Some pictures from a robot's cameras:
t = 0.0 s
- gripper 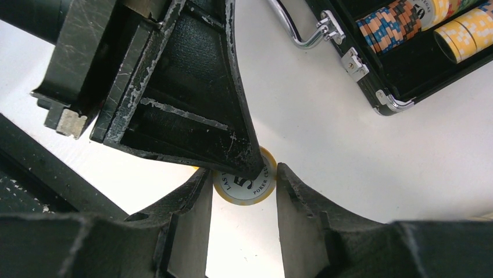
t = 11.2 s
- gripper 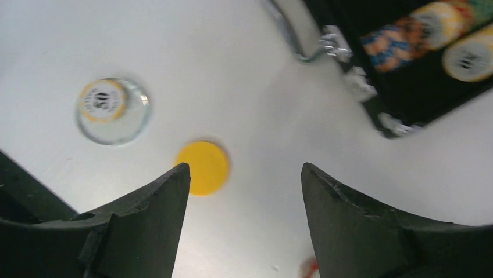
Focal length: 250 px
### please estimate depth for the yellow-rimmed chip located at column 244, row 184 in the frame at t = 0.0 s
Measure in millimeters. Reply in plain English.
148 millimeters or so.

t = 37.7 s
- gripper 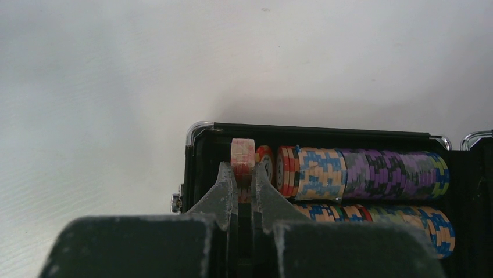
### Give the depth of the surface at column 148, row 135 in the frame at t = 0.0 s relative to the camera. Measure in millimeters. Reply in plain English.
It's 109 millimeters away.

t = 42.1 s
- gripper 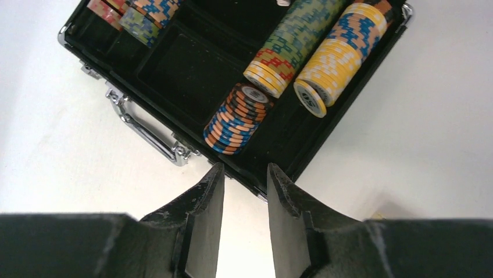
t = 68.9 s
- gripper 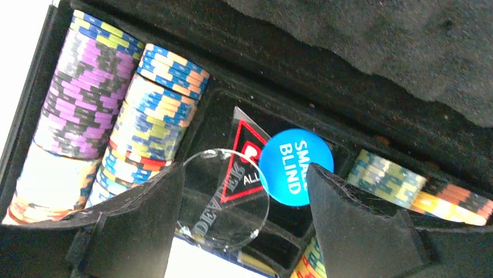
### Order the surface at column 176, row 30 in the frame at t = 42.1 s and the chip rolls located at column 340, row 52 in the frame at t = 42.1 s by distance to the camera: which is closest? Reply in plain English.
Closer: the chip rolls located at column 340, row 52 in the frame at t = 42.1 s

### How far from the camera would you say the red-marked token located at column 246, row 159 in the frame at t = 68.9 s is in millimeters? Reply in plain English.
Approximately 157 millimeters.

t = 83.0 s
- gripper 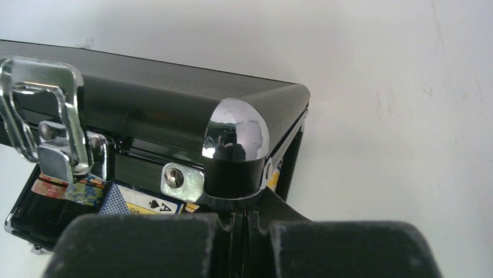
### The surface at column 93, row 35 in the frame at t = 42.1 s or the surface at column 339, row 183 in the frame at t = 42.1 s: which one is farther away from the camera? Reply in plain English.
The surface at column 93, row 35 in the frame at t = 42.1 s, I'd say.

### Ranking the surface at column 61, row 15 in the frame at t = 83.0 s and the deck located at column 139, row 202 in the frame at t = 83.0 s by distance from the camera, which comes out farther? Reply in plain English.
The surface at column 61, row 15 in the frame at t = 83.0 s lies farther out.

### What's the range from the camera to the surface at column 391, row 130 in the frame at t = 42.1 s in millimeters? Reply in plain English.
The depth is 234 millimeters.

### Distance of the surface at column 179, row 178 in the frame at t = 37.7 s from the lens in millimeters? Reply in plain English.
It's 213 millimeters away.

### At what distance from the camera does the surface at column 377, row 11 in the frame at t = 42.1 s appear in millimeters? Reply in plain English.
Estimated at 202 millimeters.

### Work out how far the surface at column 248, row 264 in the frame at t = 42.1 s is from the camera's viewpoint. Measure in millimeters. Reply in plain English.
Estimated at 248 millimeters.

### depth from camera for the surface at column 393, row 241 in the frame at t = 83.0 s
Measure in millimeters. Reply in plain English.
Estimated at 32 millimeters.

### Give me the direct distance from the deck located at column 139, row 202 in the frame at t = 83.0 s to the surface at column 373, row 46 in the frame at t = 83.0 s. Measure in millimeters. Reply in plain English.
It comes to 331 millimeters.

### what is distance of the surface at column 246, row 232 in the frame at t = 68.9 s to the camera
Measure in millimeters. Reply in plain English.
Maybe 153 millimeters.

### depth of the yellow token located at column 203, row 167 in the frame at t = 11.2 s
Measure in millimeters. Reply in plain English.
It's roughly 231 millimeters from the lens.

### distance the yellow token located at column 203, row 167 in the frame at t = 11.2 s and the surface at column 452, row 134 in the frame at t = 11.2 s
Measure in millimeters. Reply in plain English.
About 252 millimeters, straight-line.

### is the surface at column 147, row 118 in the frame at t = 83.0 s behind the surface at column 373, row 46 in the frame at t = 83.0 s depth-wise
no

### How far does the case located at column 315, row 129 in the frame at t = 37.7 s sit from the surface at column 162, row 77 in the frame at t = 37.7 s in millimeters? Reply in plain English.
~140 millimeters

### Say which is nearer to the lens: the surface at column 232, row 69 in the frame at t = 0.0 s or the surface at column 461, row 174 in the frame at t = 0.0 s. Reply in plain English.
The surface at column 232, row 69 in the frame at t = 0.0 s, by the look of it.

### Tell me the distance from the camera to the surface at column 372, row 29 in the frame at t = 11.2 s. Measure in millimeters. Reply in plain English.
It's roughly 238 millimeters from the lens.

